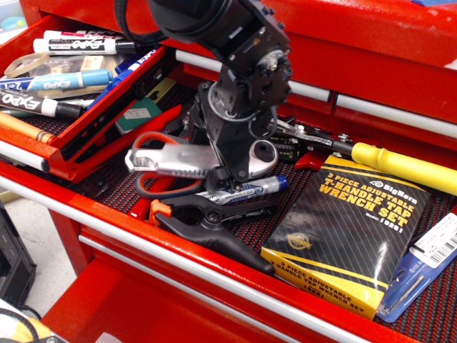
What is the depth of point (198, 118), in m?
0.39
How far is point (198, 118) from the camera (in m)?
0.39
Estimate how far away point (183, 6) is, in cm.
18.6
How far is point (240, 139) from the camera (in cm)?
36.2
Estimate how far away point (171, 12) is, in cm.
19.4
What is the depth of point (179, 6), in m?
0.18
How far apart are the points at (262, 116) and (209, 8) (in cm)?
15.1
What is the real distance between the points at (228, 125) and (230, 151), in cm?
3.5
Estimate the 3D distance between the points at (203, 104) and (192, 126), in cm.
2.9
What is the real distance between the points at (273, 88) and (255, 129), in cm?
6.4
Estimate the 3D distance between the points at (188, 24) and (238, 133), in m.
0.16
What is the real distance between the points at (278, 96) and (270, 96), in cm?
1.0
